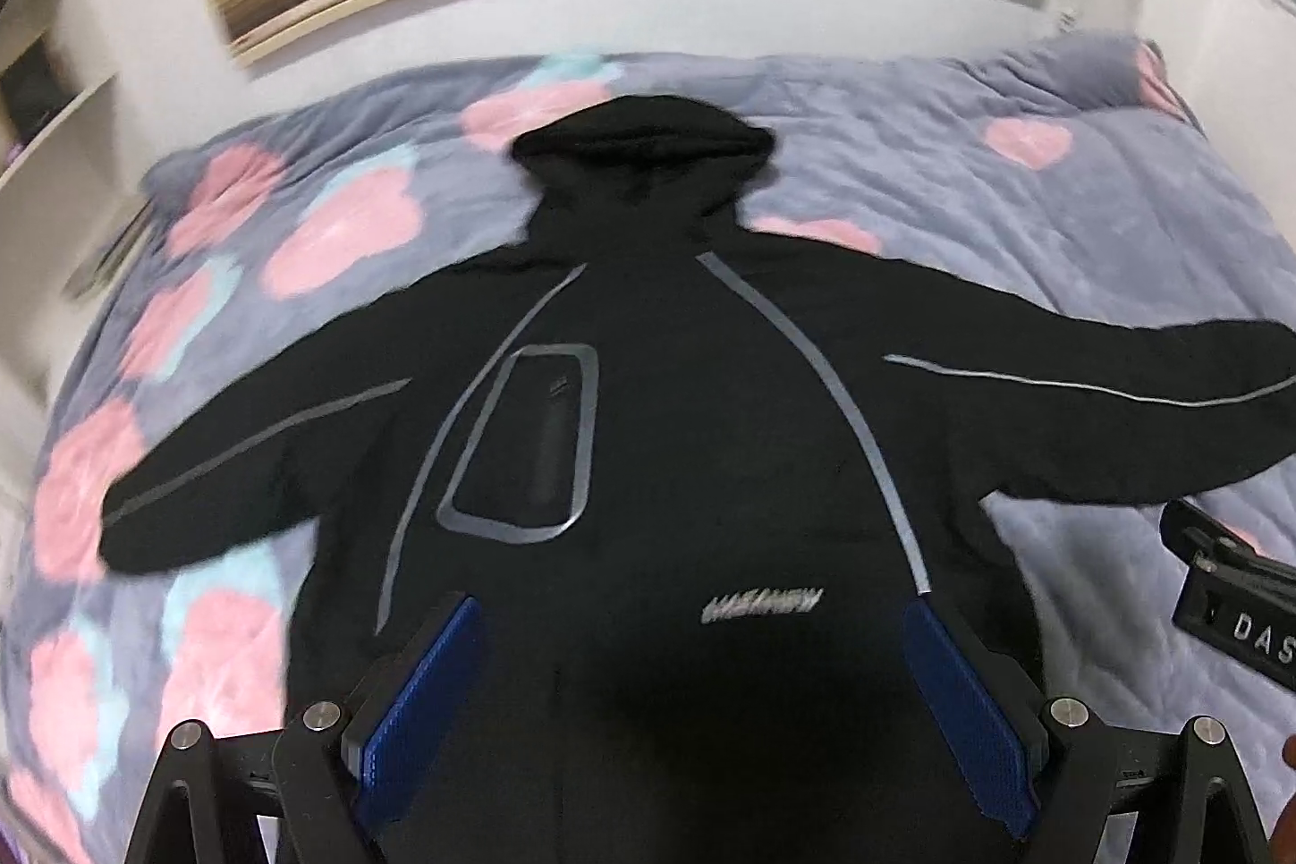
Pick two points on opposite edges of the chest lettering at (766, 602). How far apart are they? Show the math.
Physical size ≈ 7.2 cm
Edge pixels: (702, 610), (822, 596)
Apparent size = √((822 - 702)² + (610 - 596)²) = 121 px
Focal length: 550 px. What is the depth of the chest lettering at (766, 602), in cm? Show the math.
Distance from the camera = focal length × physical size / apparent size = 550 × 7.2 / 121 = 32.7 cm
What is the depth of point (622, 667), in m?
0.299
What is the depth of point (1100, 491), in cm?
34.6
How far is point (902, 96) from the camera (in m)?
0.611
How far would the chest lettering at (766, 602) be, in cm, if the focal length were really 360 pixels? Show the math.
Distance from the camera = focal length × physical size / apparent size = 360 × 7.2 / 121 = 21.4 cm
